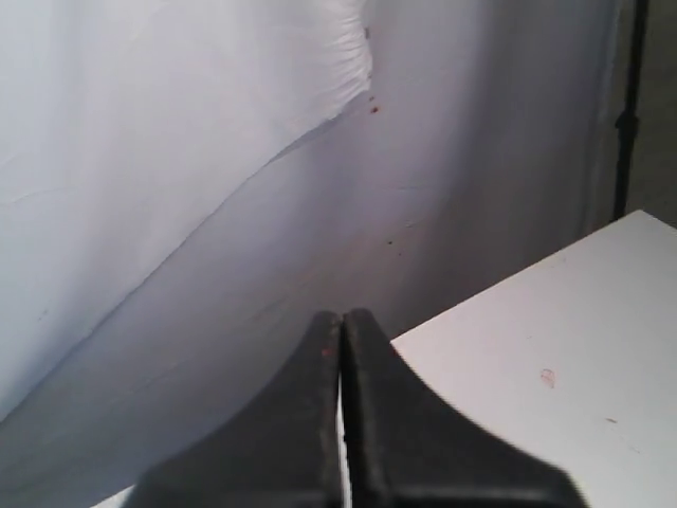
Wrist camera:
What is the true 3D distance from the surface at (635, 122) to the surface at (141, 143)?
About 887 millimeters

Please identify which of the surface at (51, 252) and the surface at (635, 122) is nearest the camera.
The surface at (51, 252)

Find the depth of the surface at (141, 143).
About 670 millimeters

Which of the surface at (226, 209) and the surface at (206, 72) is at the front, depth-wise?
The surface at (206, 72)

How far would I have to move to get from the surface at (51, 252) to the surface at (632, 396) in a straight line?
About 692 millimeters

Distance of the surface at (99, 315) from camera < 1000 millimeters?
Yep

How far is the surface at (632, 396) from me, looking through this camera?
About 517 millimeters

